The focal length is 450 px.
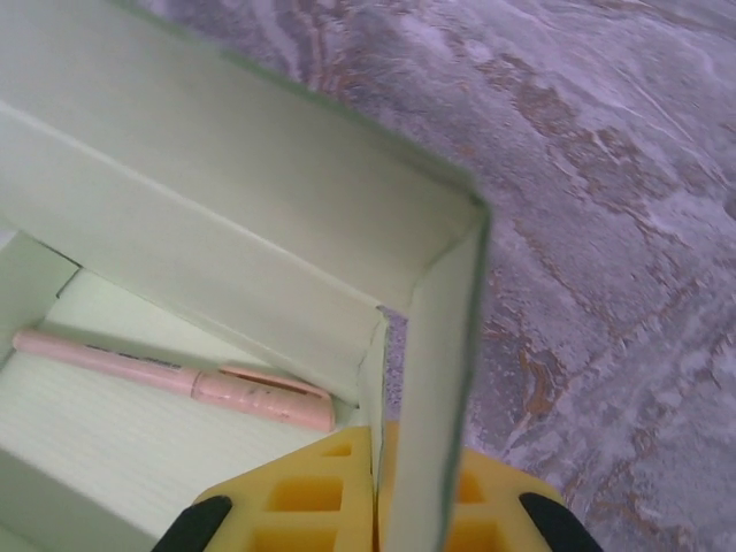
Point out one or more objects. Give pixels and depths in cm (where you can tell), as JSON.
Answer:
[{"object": "pen", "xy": [174, 370], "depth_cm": 18.4}, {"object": "paper box", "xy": [231, 230]}]

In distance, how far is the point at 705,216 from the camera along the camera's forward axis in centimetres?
23.1

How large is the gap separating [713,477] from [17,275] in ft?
1.000

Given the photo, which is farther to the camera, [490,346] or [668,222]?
[668,222]

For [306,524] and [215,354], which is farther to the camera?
[215,354]

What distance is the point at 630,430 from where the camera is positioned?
0.199 meters

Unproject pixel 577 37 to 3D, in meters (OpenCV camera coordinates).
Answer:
(0.122, -0.140, 0.260)

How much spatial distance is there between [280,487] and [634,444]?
0.187 m

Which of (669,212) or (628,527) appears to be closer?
(628,527)

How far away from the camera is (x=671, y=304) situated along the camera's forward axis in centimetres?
21.6

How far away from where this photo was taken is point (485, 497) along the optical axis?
0.064 meters

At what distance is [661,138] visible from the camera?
0.797 feet

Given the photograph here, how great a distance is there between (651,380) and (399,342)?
118mm

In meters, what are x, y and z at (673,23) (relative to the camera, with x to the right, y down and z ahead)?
(0.182, -0.151, 0.266)

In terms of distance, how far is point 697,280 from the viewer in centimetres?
22.1

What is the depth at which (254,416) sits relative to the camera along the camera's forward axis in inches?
7.39

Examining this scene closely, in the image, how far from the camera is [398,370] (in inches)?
7.93
